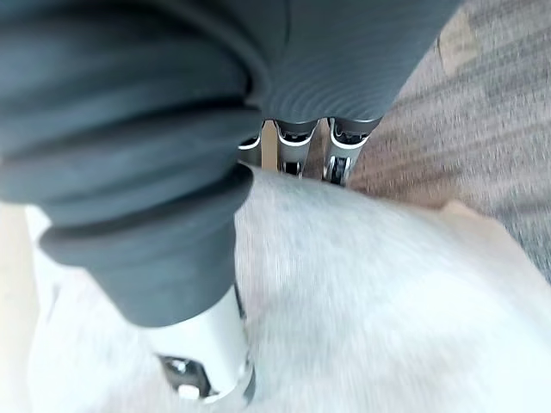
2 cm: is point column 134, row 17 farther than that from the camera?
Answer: Yes
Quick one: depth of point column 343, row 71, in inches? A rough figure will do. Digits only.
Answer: 3
